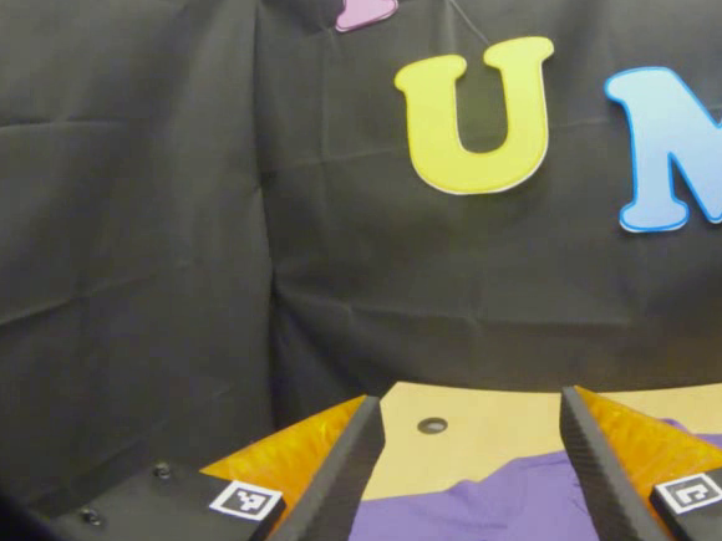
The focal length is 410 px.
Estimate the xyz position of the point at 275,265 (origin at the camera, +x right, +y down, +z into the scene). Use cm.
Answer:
(-27.7, -1.2, 126.9)

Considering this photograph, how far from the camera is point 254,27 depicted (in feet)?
4.030

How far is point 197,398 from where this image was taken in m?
1.042

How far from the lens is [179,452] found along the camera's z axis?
0.940 meters

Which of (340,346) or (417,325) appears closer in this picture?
(417,325)

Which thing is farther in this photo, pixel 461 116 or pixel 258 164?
pixel 258 164

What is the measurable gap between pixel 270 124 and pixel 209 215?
37.5 centimetres

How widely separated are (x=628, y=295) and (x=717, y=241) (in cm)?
20.9

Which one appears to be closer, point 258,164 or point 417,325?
point 417,325

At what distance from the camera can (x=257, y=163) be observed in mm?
1282

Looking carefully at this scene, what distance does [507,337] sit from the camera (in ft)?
2.625

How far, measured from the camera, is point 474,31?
2.279ft

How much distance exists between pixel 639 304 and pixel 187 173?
120.7 cm

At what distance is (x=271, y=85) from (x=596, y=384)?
4.369 feet

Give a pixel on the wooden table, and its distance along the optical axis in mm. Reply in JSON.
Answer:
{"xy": [481, 413], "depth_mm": 781}

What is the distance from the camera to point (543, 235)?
69.5 centimetres

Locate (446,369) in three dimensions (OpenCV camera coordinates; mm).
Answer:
(194, 278, 927)

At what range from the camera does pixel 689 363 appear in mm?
587
